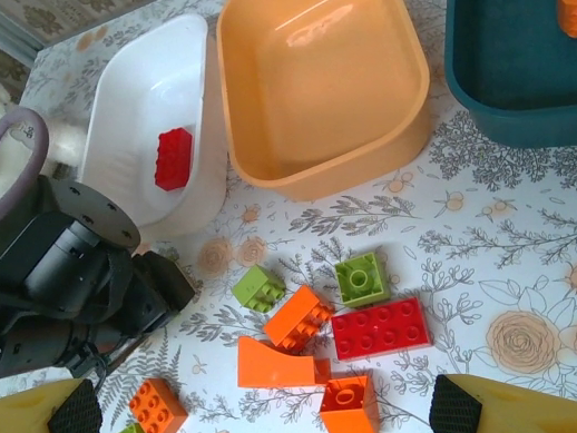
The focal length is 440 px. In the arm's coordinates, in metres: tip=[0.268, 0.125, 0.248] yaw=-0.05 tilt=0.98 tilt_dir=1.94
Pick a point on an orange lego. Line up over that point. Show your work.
Orange lego: pixel (157, 409)
Spot straight below the gripper: (452, 413)
Offset right in the image ≈ -0.235 m
Offset up in the image ≈ 0.009 m
Image right, in the arm's axes = (cos(yaw), sin(yaw)) = (cos(-0.05), sin(-0.05)) = (0.999, -0.050)
Image up, in the arm's axes = (-sin(yaw), cos(yaw)) = (0.050, 0.999)
Move = offset right × image right + offset up × image up = -0.235 × (0.999, -0.050) + 0.009 × (0.050, 0.999) = (-0.234, 0.021) m
Target = tip + move = (0.268, 0.125) + (-0.234, 0.021) = (0.034, 0.146) m
Length of the move = √((-0.234)² + 0.021²) = 0.235 m
Lined up to begin with (within 0.02 m)? 0.235 ≥ 0.02, so no
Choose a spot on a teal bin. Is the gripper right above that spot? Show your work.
Teal bin: pixel (536, 86)
Spot straight below the gripper: (452, 413)
Offset right in the image ≈ 0.099 m
Offset up in the image ≈ 0.216 m
Image right, in the arm's axes = (cos(yaw), sin(yaw)) = (cos(-0.05), sin(-0.05)) = (0.999, -0.050)
Image up, in the arm's axes = (-sin(yaw), cos(yaw)) = (0.050, 0.999)
Move = offset right × image right + offset up × image up = 0.099 × (0.999, -0.050) + 0.216 × (0.050, 0.999) = (0.110, 0.211) m
Target = tip + move = (0.268, 0.125) + (0.110, 0.211) = (0.378, 0.336) m
Length of the move = √(0.110² + 0.211²) = 0.238 m
Lined up (within 0.02 m)? 0.238 ≥ 0.02, so no
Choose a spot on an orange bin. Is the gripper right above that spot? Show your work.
Orange bin: pixel (325, 69)
Spot straight below the gripper: (452, 413)
Offset right in the image ≈ -0.058 m
Offset up in the image ≈ 0.310 m
Image right, in the arm's axes = (cos(yaw), sin(yaw)) = (cos(-0.05), sin(-0.05)) = (0.999, -0.050)
Image up, in the arm's axes = (-sin(yaw), cos(yaw)) = (0.050, 0.999)
Move = offset right × image right + offset up × image up = -0.058 × (0.999, -0.050) + 0.310 × (0.050, 0.999) = (-0.042, 0.313) m
Target = tip + move = (0.268, 0.125) + (-0.042, 0.313) = (0.226, 0.438) m
Length of the move = √((-0.042)² + 0.313²) = 0.316 m
Lined up (within 0.02 m)? 0.316 ≥ 0.02, so no
